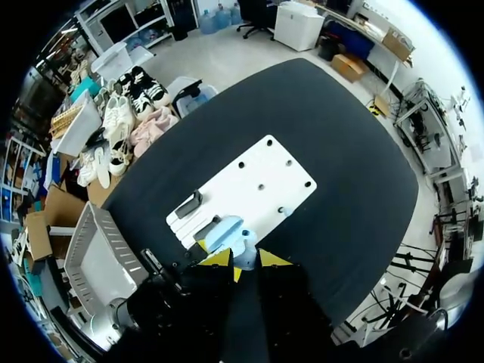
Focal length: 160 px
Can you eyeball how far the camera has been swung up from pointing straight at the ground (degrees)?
Approx. 13 deg.
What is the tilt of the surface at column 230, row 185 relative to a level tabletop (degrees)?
Approx. 0 deg.
